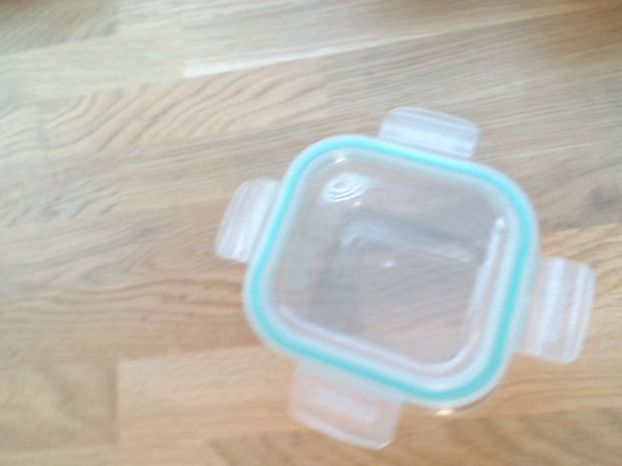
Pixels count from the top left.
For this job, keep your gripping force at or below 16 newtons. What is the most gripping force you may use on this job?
You may use at most 16 newtons.

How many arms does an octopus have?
An octopus has eight arms.

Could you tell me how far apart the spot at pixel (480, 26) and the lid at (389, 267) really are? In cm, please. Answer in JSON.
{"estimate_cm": 17.8}

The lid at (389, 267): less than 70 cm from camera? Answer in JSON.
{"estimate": true}

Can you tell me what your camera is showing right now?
A slightly blurry view of a clear plastic food container lid with a teal seal and four clip flaps, on a light wooden surface.

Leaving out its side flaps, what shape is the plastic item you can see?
A square with rounded corners

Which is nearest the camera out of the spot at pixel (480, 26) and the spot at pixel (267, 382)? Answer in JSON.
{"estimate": "spot at pixel (267, 382)"}

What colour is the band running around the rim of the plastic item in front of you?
Teal or turquoise

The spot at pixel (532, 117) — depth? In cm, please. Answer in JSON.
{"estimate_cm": 36.4}

